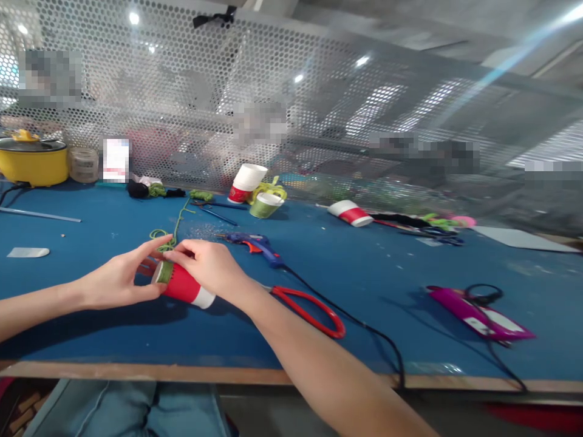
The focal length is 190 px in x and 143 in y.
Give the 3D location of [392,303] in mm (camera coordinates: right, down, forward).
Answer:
(153, 202, 503)

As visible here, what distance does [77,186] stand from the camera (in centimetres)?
33.5

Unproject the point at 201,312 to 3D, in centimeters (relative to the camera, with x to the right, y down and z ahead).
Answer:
(-10.8, 17.7, 25.7)

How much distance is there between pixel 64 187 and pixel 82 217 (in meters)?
0.192

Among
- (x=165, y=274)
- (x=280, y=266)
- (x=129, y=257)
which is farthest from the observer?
(x=280, y=266)

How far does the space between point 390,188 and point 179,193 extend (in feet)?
3.411

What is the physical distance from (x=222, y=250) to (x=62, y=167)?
510 mm

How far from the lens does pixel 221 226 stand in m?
0.474

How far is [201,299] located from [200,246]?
89mm

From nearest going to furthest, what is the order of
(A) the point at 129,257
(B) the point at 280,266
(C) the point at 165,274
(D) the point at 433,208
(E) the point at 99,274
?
(E) the point at 99,274 < (A) the point at 129,257 < (C) the point at 165,274 < (B) the point at 280,266 < (D) the point at 433,208

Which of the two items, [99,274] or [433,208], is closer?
[99,274]

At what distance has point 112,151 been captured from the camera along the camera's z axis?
1.270ft

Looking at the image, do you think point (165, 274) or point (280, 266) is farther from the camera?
point (280, 266)

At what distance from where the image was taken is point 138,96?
6.070ft

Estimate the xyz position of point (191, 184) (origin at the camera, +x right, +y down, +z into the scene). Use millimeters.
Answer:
(-295, -157, 613)

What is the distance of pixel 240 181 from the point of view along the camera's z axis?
1.937 ft

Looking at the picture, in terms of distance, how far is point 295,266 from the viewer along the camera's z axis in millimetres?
466

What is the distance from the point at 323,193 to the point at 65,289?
971 millimetres

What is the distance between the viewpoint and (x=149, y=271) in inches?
9.60

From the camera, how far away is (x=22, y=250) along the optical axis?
0.143 m

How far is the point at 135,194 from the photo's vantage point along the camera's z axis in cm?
40.7

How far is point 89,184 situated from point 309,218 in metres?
0.692

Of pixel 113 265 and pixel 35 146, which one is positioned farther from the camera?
pixel 35 146
